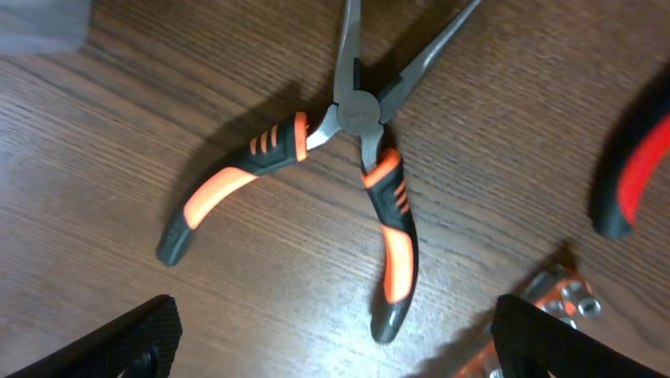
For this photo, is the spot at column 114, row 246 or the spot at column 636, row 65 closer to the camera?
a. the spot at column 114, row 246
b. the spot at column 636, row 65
b. the spot at column 636, row 65
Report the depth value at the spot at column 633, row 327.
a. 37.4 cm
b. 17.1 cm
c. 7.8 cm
b. 17.1 cm
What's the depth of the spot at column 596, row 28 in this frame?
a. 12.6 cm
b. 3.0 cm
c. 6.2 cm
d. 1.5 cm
a. 12.6 cm
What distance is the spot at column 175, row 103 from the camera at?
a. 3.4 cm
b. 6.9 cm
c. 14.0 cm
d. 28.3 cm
c. 14.0 cm
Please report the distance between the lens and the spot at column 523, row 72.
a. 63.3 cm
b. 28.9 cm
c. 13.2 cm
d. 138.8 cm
c. 13.2 cm
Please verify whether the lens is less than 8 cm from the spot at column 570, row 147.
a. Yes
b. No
b. No
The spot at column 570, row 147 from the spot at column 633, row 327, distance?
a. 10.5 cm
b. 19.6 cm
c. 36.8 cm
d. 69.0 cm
a. 10.5 cm
